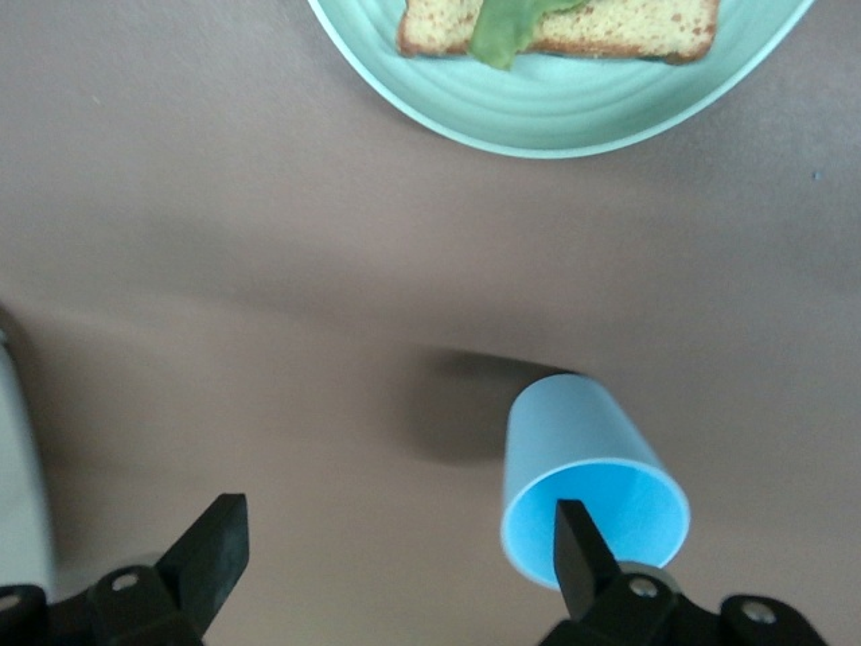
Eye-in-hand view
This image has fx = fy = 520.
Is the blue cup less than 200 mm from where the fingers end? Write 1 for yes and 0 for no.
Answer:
1
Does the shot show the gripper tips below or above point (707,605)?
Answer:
Above.
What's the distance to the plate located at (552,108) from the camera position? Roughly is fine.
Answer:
About 211 mm.
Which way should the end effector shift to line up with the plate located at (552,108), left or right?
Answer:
Right.
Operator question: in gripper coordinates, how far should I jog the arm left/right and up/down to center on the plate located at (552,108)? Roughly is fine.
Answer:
Right: 58 mm, up: 147 mm.
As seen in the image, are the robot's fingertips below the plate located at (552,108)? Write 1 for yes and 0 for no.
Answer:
1.
